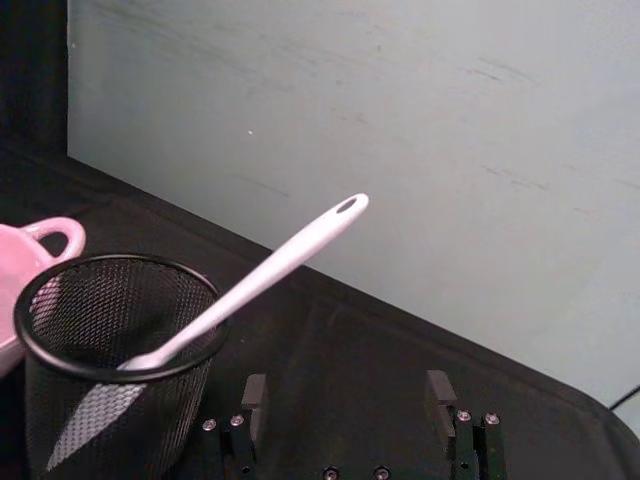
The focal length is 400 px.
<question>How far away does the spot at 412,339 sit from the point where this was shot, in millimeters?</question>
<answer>roughly 400 mm</answer>
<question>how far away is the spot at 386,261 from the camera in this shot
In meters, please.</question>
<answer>roughly 0.756 m</answer>
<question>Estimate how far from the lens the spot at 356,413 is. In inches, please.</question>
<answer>roughly 11.9 in</answer>
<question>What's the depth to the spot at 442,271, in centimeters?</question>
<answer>roughly 73.2 cm</answer>
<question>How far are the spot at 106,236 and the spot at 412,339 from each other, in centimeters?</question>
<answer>roughly 32.4 cm</answer>
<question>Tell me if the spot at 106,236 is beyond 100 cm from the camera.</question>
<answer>no</answer>
